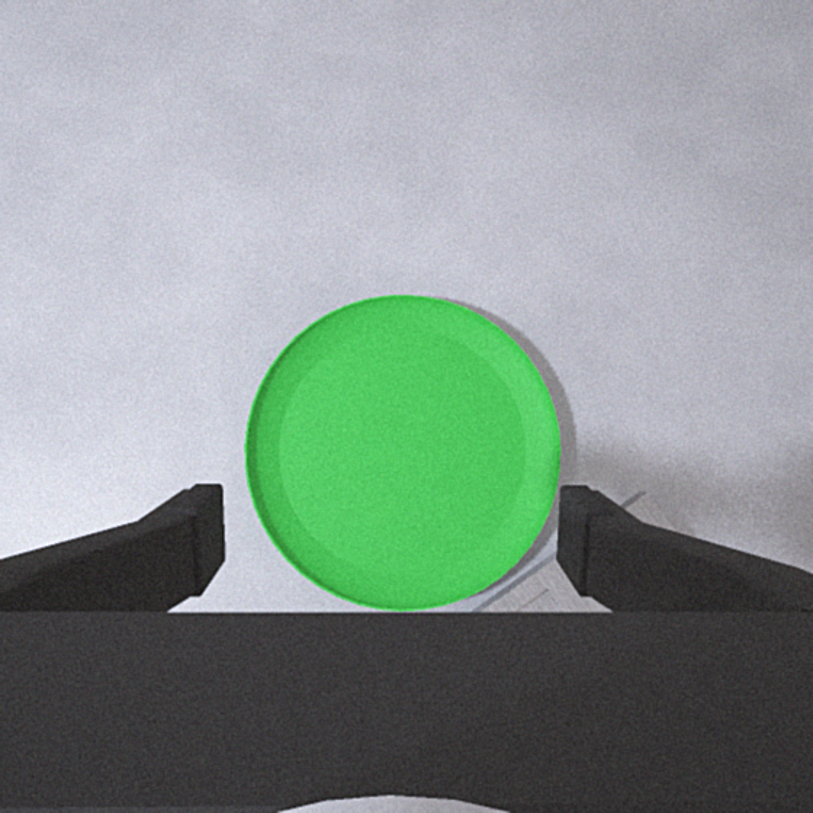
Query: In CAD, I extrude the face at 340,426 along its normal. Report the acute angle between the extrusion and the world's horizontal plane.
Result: 90°
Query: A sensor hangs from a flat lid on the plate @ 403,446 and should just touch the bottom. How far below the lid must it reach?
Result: 1 cm
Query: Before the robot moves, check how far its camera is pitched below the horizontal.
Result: 82°
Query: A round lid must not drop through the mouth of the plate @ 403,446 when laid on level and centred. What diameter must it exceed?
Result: 16 cm
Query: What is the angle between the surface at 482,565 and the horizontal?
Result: 26°
